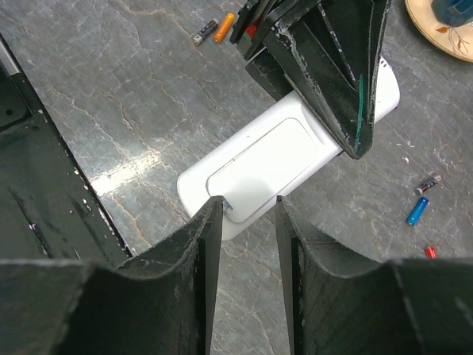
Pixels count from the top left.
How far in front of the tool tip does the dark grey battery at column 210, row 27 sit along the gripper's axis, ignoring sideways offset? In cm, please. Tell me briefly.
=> 29.6 centimetres.
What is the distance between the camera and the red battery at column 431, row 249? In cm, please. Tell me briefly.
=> About 38.8 centimetres from the camera.
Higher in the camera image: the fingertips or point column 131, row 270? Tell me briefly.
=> The fingertips are higher in the camera image.
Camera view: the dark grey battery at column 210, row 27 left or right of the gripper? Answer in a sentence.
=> The answer is left.
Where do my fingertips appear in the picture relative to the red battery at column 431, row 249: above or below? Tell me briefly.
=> In the picture, the fingertips are above the red battery at column 431, row 249.
